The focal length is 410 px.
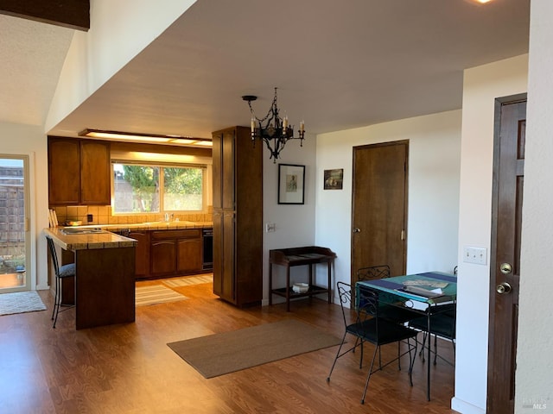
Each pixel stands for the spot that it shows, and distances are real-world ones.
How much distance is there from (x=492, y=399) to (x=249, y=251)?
3.19 m

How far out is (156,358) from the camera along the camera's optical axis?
3559mm

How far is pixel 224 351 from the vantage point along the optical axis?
371cm

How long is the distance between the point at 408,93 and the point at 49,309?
15.5 feet

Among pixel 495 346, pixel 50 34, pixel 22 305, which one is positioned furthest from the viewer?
pixel 22 305

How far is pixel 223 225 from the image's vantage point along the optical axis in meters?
5.34

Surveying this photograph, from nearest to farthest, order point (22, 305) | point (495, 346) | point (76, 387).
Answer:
point (495, 346), point (76, 387), point (22, 305)

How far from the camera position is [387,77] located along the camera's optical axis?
9.27 feet

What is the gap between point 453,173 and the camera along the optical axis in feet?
13.2

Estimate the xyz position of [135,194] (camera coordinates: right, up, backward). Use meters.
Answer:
(-2.52, 0.22, -7.25)

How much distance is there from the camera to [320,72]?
107 inches

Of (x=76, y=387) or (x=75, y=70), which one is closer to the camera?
(x=76, y=387)

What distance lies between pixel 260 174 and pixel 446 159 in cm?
222

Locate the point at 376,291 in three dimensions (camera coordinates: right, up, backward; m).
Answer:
(0.76, -0.64, -3.09)

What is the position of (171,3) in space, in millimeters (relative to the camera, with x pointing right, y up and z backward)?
(-508, 988, -1969)

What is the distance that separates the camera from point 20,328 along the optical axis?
14.0 ft

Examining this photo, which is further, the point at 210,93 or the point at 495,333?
the point at 210,93

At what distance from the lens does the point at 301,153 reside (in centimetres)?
557

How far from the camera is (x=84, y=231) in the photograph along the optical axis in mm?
5535

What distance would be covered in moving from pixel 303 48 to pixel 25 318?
171 inches

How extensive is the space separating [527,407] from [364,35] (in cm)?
182

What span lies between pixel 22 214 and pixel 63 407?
13.2ft

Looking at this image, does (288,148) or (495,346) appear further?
(288,148)
